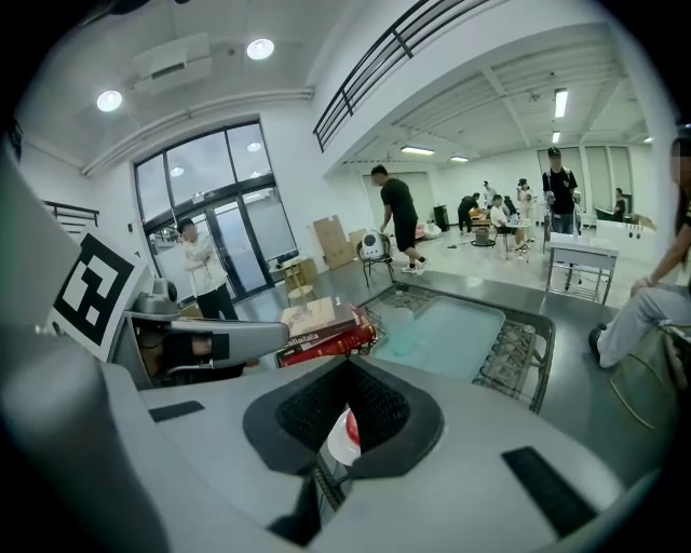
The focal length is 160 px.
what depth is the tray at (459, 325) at Around 0.39m
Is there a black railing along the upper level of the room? Yes, there is one.
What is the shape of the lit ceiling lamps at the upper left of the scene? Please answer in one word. Round
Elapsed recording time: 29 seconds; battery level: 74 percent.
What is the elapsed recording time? The elapsed recording time is 29 seconds.
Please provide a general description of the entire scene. The photograph shows a bright, white-walled room through a wide-angle lens, with the jaws of a gripper in the foreground. A stack of books and a tray with a patterned border rest on a grey surface in front of it. Several people are standing, sitting or working in the background, near large glass doors and tables.
